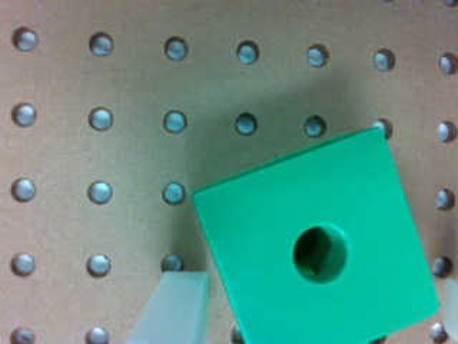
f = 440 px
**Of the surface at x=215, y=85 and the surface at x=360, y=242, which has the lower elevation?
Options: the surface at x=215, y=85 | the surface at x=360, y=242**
the surface at x=215, y=85

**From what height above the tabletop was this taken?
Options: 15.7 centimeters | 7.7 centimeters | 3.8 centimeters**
15.7 centimeters

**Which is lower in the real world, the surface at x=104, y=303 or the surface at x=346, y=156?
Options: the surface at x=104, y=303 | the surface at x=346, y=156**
the surface at x=104, y=303

